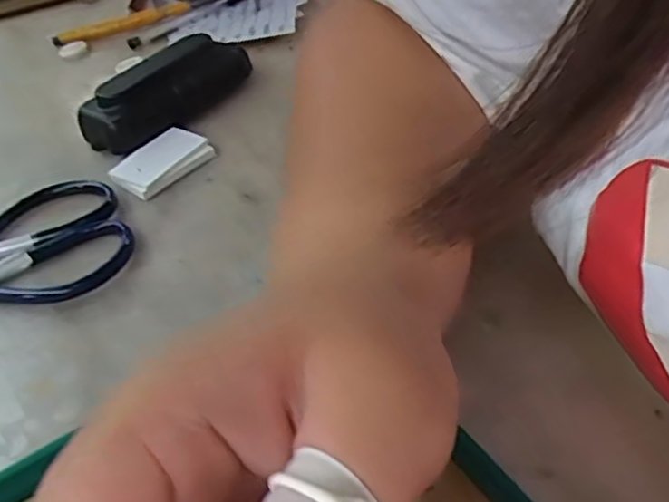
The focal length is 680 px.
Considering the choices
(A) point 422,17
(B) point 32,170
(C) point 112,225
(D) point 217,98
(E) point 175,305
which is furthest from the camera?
(D) point 217,98

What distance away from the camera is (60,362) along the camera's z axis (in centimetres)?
28.5

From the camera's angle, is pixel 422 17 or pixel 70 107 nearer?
pixel 422 17

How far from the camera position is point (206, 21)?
501mm

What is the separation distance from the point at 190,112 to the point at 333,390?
30.0 cm

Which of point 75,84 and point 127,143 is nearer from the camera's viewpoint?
point 127,143

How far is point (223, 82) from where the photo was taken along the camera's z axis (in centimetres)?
40.9

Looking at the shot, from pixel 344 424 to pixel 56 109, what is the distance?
0.367 m

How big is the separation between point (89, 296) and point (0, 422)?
0.066 meters

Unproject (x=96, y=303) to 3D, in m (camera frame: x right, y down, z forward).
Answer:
(-0.108, 0.024, 0.308)

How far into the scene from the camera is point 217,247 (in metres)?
0.325

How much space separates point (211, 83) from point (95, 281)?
151 mm

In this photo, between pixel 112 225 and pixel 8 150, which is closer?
pixel 112 225

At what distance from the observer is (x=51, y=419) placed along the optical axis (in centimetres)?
26.6

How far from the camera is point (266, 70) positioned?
444 millimetres

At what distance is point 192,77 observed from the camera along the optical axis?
1.293 ft

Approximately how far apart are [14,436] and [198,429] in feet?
0.589

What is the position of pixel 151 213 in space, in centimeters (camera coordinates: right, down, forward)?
(-9.4, -1.9, 34.7)

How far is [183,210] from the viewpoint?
34.5 centimetres

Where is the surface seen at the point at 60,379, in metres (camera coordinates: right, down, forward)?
(-0.113, 0.053, 0.279)

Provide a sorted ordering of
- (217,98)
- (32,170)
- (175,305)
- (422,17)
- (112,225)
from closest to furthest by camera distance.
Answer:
(422,17), (175,305), (112,225), (32,170), (217,98)

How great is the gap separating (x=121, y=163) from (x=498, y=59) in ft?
0.703

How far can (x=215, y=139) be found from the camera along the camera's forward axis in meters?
0.384
